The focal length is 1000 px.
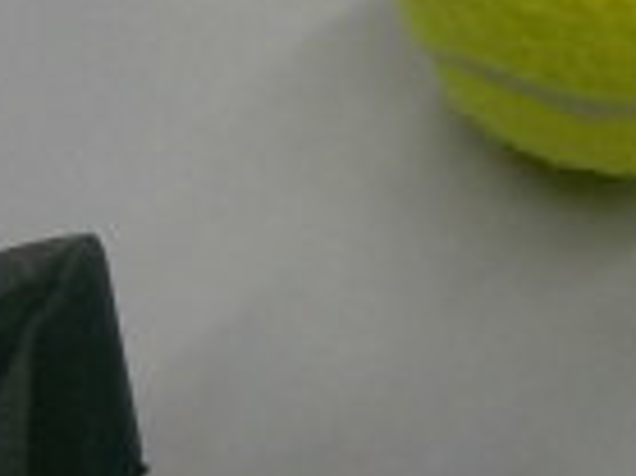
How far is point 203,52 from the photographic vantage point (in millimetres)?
183

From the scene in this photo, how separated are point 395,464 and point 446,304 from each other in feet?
0.09

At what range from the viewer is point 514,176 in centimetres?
15.9

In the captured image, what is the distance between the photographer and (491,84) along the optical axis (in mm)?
130

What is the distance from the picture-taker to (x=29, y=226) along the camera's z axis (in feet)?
0.55

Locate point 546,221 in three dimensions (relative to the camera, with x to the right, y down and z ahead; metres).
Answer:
(0.035, -0.003, 0.153)

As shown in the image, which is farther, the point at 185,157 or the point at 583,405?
the point at 185,157

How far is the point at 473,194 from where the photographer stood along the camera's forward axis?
0.16 m

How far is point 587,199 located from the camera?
0.15 metres

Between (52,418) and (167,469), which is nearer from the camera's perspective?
(52,418)

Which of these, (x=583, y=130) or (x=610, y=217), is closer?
(x=583, y=130)

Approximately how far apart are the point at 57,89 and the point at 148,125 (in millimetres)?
18

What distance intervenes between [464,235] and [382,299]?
1.7 centimetres

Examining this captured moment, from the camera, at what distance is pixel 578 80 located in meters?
0.12

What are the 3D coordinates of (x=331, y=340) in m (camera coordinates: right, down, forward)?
(0.002, 0.015, 0.146)

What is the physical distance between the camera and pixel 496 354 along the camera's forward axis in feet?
0.46

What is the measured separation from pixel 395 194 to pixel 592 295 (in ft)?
0.12

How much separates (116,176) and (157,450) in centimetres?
4.9

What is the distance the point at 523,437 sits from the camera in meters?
0.13

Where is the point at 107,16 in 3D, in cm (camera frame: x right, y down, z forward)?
(-3.4, -3.8, 19.2)

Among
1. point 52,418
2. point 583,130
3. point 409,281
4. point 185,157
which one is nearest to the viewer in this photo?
point 52,418

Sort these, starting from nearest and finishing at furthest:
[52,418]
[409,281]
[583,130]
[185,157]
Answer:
[52,418] → [583,130] → [409,281] → [185,157]
